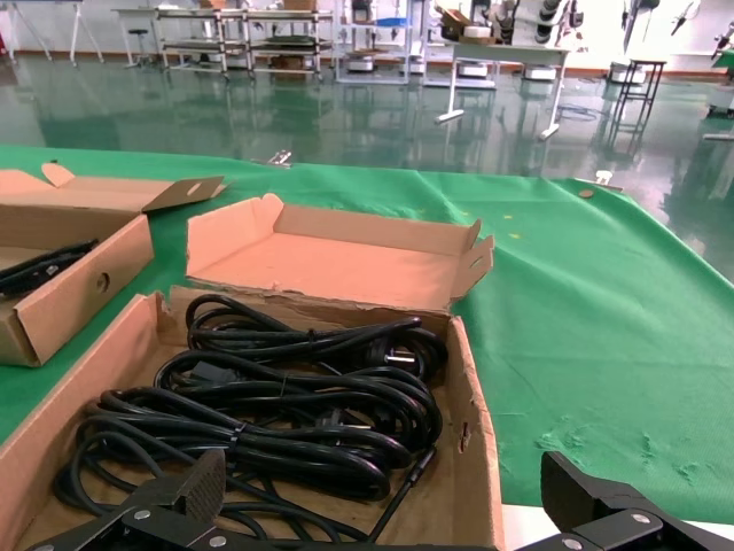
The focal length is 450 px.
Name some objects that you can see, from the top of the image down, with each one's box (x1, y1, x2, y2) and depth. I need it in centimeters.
metal shelf rack: [334, 0, 413, 85], 439.4 cm
metal shelf rack: [420, 3, 500, 90], 423.4 cm
metal shelf rack: [155, 8, 249, 79], 447.0 cm
metal shelf rack: [243, 9, 334, 82], 438.2 cm
open cardboard box: [442, 9, 473, 40], 290.4 cm
black stool: [128, 29, 150, 67], 477.0 cm
white folding table: [436, 42, 569, 140], 282.4 cm
black stool: [619, 59, 666, 108], 383.6 cm
open cardboard box: [0, 163, 222, 366], 48.9 cm
open cardboard box: [0, 195, 503, 550], 46.4 cm
black power cable: [0, 239, 99, 296], 41.6 cm
black power cable: [54, 295, 447, 542], 27.5 cm

